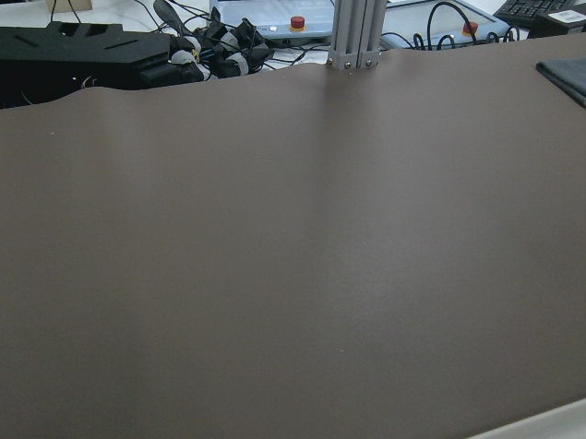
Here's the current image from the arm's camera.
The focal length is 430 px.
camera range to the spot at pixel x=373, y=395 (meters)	0.286
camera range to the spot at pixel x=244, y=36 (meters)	0.784
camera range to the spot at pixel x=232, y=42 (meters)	0.786
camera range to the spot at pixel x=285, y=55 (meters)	0.832
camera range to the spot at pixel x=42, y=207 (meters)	0.397
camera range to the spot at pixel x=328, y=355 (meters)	0.305
